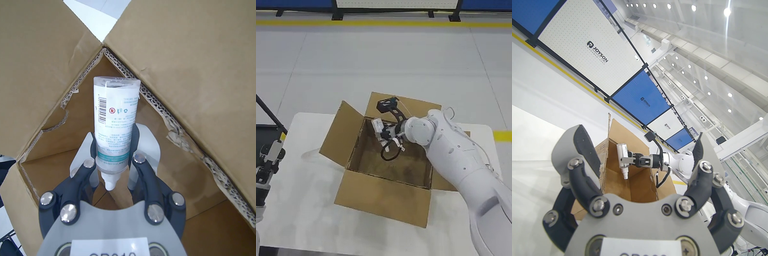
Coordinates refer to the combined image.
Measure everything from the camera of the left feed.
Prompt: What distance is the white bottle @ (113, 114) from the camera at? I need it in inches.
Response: 3.5 in

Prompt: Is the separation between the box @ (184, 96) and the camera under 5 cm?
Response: No

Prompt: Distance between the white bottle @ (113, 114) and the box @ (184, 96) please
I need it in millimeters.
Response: 58 mm

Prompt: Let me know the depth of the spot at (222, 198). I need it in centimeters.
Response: 22.7 cm

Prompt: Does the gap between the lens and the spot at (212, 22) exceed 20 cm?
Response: No

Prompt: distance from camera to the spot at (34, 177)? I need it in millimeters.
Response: 184 mm

